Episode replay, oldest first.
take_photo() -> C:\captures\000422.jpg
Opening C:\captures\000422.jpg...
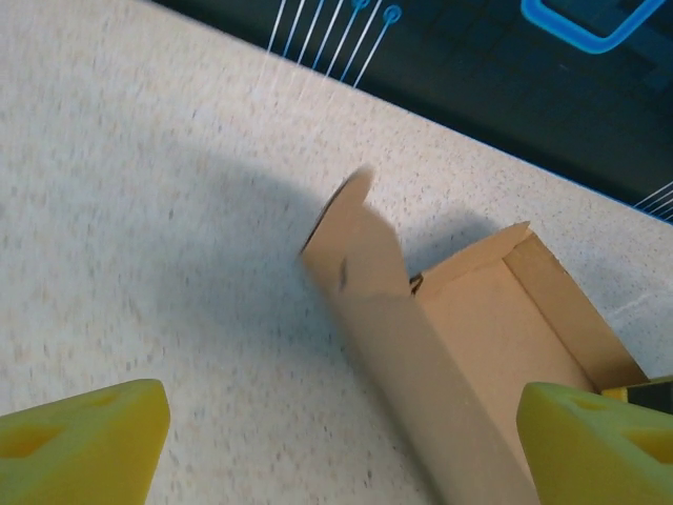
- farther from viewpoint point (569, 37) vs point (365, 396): point (569, 37)
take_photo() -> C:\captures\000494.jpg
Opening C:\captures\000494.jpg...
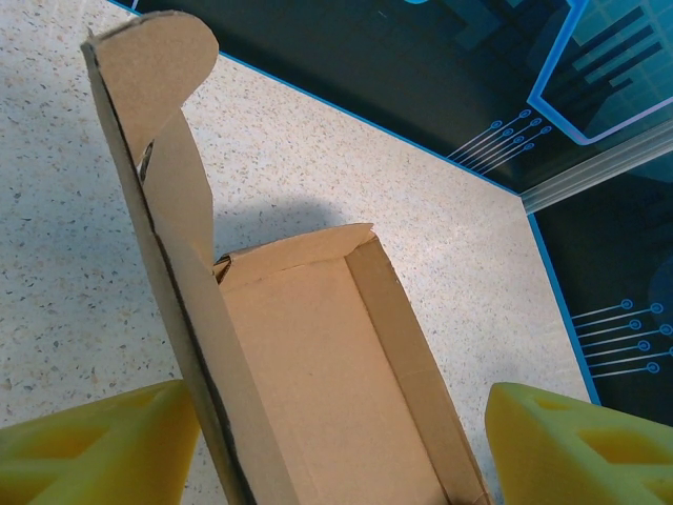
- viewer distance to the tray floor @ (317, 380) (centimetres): 34.2
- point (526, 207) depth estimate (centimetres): 85.0
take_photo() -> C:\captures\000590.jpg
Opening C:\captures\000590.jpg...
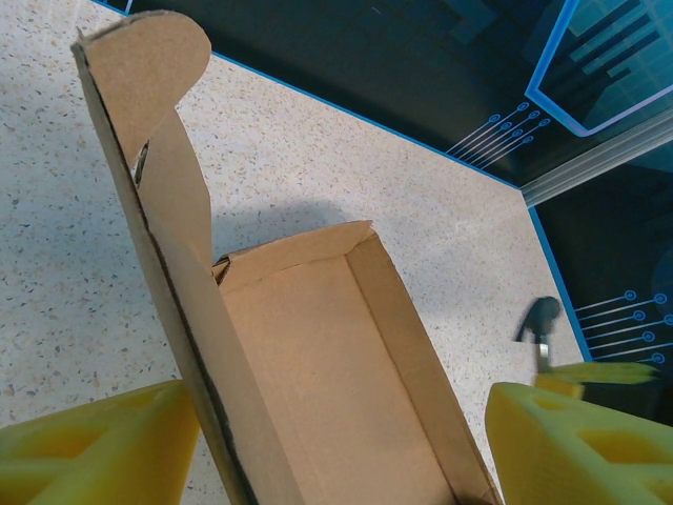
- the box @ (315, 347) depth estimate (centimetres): 35.3
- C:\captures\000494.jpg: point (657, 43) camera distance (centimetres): 52.7
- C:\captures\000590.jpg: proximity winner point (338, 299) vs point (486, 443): point (338, 299)
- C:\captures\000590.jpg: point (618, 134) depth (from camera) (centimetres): 72.7
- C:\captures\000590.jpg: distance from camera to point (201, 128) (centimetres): 36.8
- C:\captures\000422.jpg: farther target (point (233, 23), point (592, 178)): point (592, 178)
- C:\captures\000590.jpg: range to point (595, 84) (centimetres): 59.7
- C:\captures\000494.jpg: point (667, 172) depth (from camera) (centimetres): 70.3
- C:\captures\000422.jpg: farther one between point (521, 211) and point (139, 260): point (521, 211)
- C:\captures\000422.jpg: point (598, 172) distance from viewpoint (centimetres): 60.1
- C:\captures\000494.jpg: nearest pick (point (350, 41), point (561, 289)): point (350, 41)
